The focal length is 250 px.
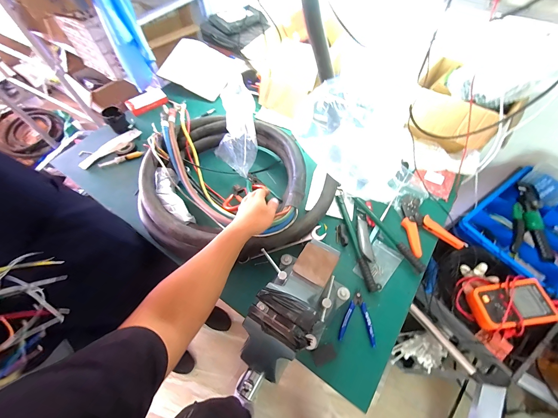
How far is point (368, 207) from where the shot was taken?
75.0 cm

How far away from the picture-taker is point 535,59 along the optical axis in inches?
28.57

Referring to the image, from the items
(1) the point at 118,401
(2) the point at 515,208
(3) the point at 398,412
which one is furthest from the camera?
(3) the point at 398,412

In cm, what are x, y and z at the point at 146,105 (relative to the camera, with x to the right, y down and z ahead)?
(-55.8, -43.7, 106.1)

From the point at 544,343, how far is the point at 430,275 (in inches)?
11.90

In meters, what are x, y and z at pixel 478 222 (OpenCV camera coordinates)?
(0.732, 0.048, 0.921)

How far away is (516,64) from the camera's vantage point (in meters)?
0.753

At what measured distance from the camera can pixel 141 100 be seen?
106.6 centimetres

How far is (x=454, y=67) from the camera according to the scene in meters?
0.821

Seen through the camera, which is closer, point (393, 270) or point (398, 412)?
point (393, 270)

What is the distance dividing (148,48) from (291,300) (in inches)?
46.34

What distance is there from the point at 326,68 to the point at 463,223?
26.15 inches

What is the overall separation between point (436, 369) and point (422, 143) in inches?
32.97

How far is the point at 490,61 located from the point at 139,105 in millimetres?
1274

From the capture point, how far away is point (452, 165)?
0.751 meters

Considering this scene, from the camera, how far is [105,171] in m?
0.893

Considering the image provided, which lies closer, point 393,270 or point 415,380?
point 393,270

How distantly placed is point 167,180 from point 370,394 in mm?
742

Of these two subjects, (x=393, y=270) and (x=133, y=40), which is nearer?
(x=393, y=270)

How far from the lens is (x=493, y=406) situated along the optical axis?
3.290ft

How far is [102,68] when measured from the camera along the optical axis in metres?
1.402

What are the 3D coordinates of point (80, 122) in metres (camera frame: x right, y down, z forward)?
(-1.371, -0.598, 1.733)

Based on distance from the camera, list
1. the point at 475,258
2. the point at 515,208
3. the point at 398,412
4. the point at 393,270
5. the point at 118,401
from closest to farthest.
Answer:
1. the point at 118,401
2. the point at 393,270
3. the point at 475,258
4. the point at 515,208
5. the point at 398,412
